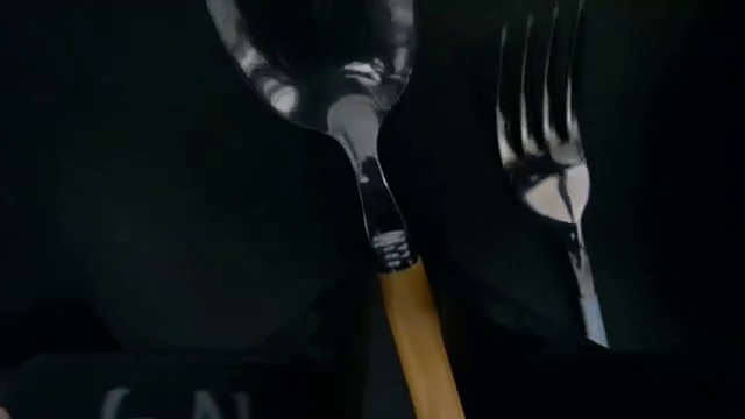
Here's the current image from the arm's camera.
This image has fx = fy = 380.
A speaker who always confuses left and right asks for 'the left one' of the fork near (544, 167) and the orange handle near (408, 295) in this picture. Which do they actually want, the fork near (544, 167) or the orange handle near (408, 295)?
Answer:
the fork
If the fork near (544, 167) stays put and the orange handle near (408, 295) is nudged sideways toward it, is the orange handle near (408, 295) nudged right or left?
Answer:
right
